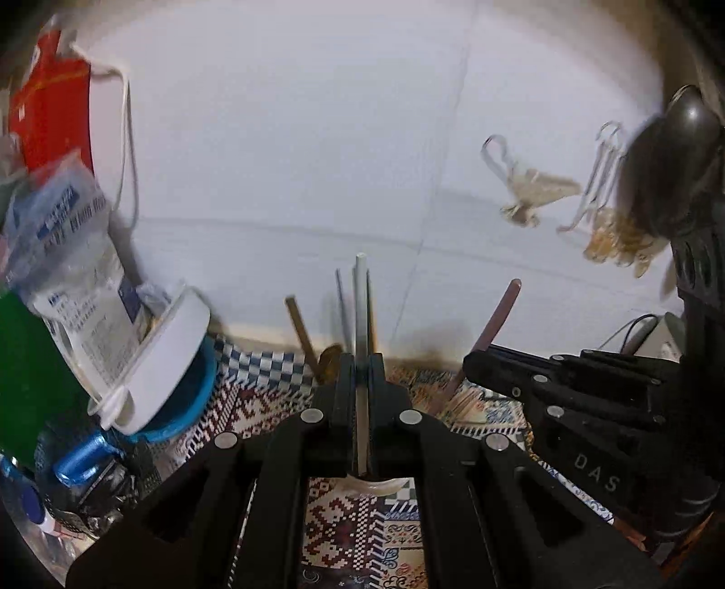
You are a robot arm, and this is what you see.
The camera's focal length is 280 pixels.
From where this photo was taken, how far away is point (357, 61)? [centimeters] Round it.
It's about 17 centimeters away.
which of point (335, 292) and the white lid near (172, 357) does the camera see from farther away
The farther one is point (335, 292).
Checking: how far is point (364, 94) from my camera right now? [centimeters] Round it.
That's 19 centimeters.
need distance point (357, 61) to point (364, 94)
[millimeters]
That's roughly 32 millimeters.
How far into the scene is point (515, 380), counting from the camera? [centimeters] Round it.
That's 11 centimeters.
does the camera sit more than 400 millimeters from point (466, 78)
No
